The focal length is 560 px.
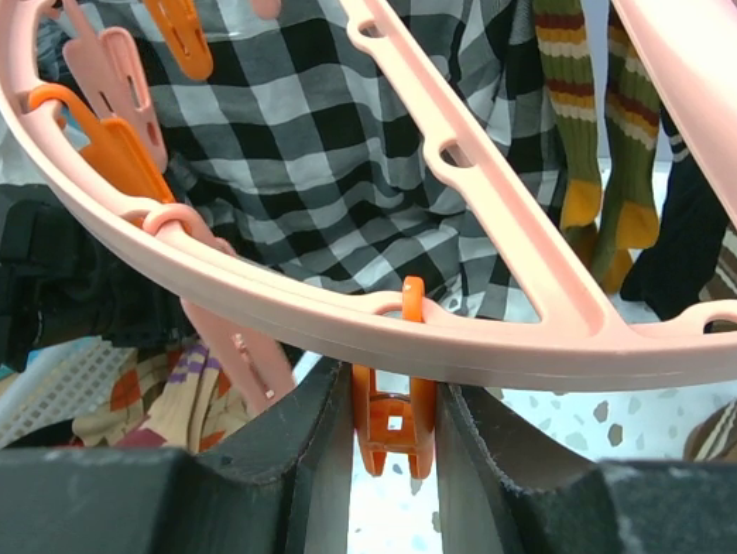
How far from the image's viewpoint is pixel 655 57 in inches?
6.10

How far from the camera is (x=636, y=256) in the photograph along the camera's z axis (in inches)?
19.62

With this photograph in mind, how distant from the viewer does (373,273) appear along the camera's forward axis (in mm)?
601

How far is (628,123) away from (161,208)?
1.180ft

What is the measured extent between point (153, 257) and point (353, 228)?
1.780 feet

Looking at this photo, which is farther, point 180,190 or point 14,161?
point 180,190

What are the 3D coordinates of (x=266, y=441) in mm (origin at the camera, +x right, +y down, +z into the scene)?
(-15, 25, 84)

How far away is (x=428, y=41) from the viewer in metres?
0.45

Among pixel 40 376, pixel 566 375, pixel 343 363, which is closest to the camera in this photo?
pixel 566 375

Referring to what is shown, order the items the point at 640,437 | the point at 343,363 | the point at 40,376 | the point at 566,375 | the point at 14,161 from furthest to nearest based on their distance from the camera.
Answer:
the point at 40,376
the point at 640,437
the point at 14,161
the point at 343,363
the point at 566,375

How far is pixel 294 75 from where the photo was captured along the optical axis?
1.548 feet

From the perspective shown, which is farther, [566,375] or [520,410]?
[520,410]

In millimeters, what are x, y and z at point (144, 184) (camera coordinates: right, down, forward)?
(-72, -30, 184)

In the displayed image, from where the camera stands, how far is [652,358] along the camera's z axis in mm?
99

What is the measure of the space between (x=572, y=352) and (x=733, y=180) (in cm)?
8.3

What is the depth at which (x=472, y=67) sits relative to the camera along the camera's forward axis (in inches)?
16.81

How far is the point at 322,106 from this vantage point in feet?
1.63

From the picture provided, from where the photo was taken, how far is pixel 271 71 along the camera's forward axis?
46.4cm

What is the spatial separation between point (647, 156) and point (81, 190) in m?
0.38

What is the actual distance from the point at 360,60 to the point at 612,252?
0.27m

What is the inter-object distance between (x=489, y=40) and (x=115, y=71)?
29.0 centimetres

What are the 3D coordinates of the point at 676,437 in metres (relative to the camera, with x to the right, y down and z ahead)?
(0.261, 0.136, 0.450)

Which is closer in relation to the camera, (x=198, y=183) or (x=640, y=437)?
(x=640, y=437)
